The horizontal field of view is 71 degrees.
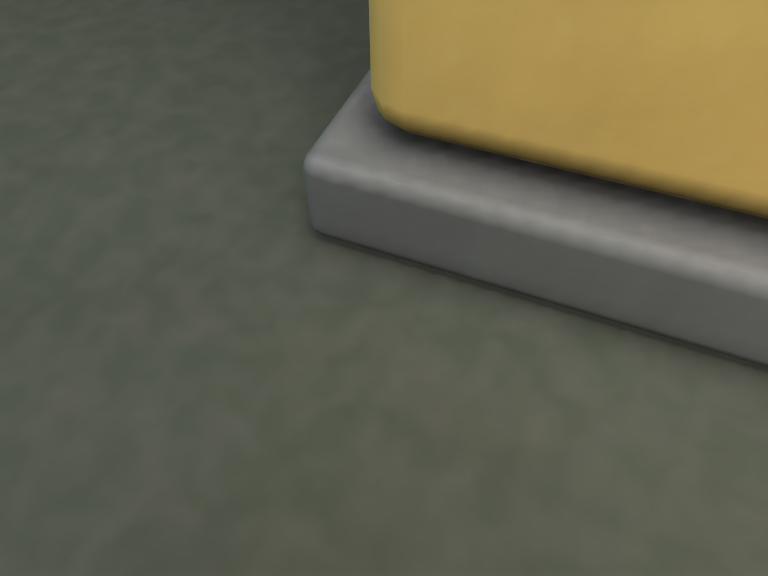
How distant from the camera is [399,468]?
18.97 inches

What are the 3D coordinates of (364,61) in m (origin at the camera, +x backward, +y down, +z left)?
(-0.884, -0.372, 0.032)

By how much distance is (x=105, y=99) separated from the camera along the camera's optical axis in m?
0.82

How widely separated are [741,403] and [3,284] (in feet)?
2.59

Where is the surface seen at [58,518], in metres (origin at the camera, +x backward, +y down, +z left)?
(-0.458, 0.196, 0.277)

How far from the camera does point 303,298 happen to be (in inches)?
23.44

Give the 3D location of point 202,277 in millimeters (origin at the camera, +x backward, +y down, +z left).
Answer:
(-614, -12, 207)

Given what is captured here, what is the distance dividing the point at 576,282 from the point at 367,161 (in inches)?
9.58

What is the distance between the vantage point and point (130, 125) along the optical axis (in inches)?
30.88

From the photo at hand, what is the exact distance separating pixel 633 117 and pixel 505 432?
0.968ft

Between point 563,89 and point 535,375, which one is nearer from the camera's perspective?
point 563,89

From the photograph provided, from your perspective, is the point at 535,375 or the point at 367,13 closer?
the point at 535,375

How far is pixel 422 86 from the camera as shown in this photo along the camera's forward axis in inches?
19.33

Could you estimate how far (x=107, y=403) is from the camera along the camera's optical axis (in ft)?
1.71

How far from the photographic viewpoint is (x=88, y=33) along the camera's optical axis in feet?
3.09

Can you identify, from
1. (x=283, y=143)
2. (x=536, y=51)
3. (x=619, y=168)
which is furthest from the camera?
(x=283, y=143)

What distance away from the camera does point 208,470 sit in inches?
18.96

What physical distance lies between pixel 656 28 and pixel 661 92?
5.1 centimetres

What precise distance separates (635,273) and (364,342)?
0.886 ft

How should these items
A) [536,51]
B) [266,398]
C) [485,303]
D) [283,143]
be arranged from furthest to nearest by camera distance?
[283,143]
[485,303]
[266,398]
[536,51]

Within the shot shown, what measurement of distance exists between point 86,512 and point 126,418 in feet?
0.28

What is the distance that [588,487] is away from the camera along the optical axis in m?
0.47

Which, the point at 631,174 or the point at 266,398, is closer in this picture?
the point at 631,174
